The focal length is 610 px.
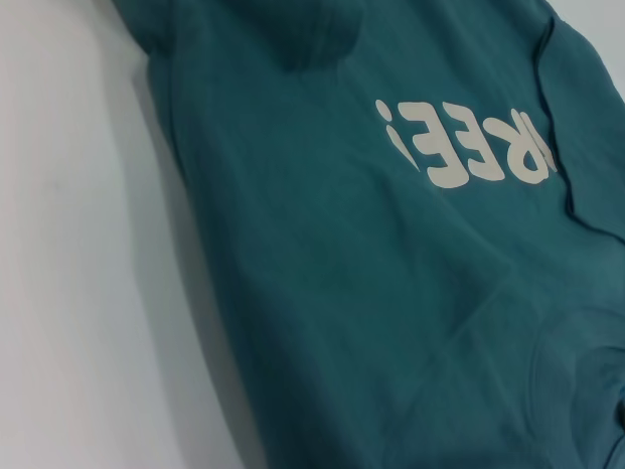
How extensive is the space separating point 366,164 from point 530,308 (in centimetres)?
11.4

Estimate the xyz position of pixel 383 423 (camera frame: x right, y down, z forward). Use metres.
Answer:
(0.026, 0.068, 0.221)

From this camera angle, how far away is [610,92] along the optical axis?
49.6 centimetres

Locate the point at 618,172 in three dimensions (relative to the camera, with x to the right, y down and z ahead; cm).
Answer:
(22.6, -4.6, 46.0)

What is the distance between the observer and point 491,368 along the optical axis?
0.274 m

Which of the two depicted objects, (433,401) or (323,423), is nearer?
(323,423)

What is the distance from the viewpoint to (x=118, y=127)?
0.737 ft

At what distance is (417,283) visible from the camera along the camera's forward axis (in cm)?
25.8

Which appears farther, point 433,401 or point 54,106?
point 433,401

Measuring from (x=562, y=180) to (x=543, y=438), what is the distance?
0.623 feet

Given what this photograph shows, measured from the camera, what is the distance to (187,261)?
0.215 meters

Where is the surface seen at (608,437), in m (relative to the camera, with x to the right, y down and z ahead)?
(0.150, 0.103, 0.313)

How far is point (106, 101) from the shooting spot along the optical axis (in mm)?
227

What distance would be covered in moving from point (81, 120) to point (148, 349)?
3.37 inches

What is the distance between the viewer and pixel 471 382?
0.262 meters

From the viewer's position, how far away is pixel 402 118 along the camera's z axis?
0.332m

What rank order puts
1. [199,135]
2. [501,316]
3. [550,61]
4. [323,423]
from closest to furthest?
[323,423]
[199,135]
[501,316]
[550,61]

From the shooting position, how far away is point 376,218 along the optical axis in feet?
0.870

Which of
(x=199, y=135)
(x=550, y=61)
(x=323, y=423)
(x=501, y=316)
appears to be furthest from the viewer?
(x=550, y=61)

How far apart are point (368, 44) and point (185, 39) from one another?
14.2 centimetres

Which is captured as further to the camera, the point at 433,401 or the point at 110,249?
the point at 433,401

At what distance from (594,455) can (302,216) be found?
7.48 inches

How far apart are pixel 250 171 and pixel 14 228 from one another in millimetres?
88
